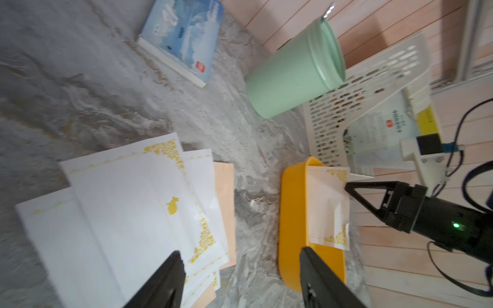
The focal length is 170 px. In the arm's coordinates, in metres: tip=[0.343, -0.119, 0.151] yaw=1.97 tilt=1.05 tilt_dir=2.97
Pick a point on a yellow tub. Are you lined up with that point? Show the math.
Yellow tub: at (293, 217)
Going straight down, the gripper lands at: (159, 241)
Gap right in the image ~ 0.208 m
Gap up in the image ~ 0.024 m
Image right, in the arm's axes = (cos(yaw), sin(yaw)) = (cos(1.97), sin(1.97)) = (-0.389, 0.921)
Image up, in the arm's axes = (-sin(yaw), cos(yaw)) = (-0.921, -0.389)
Move = gap right * image right + gap up * image up = 0.208 * (-0.389, 0.921) + 0.024 * (-0.921, -0.389) = (-0.103, 0.182) m
Goal = tip + move = (0.343, -0.119) + (-0.103, 0.182) = (0.240, 0.063) m
Distance to move = sqrt((-0.103)**2 + 0.182**2) = 0.209 m
Lined up (within 0.02 m)? 0.209 >= 0.02, so no
